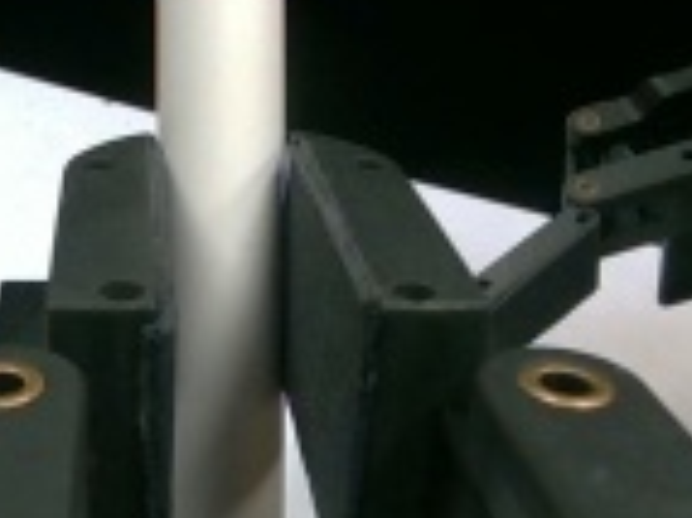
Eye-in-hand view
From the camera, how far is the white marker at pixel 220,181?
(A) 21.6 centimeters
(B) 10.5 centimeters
B
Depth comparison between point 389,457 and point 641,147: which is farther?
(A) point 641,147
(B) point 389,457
A
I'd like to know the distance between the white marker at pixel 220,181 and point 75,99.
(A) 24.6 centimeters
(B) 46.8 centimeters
B
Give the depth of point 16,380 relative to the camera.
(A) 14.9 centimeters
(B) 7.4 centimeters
B
